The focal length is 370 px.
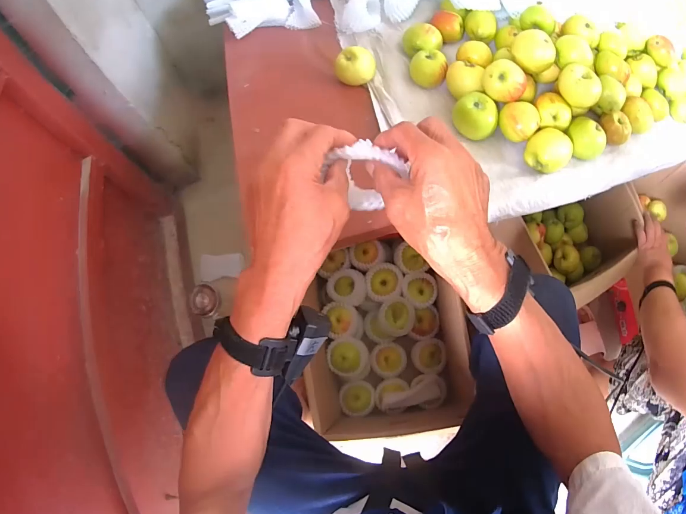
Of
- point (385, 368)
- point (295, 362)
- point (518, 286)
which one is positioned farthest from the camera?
point (385, 368)

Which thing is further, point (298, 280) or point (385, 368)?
point (385, 368)

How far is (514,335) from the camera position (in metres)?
0.264

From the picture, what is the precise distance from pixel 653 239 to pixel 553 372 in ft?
1.736

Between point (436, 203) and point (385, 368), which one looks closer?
point (436, 203)

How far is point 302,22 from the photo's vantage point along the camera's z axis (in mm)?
597

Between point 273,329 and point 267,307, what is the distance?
0.77 inches

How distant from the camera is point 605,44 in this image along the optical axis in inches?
16.78

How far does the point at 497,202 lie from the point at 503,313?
219mm

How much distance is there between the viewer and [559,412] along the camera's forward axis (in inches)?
10.15

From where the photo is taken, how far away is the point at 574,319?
342mm

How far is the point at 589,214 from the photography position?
2.353ft

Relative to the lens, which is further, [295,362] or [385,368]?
[385,368]

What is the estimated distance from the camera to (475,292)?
26.6 cm

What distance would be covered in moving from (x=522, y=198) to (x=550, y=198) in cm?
5.1

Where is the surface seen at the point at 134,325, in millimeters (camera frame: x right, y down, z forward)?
(-415, 132, 632)

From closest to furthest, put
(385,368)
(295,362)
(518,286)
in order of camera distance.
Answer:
1. (518,286)
2. (295,362)
3. (385,368)

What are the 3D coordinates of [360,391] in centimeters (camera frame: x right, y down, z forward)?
(3.4, 28.1, 73.1)

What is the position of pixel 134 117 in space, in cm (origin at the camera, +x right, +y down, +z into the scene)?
(-47.6, -31.5, 68.7)

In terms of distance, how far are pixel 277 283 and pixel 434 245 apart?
0.123m

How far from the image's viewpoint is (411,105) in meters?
0.507

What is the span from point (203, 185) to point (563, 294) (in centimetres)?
100.3

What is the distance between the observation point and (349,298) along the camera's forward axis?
0.749m
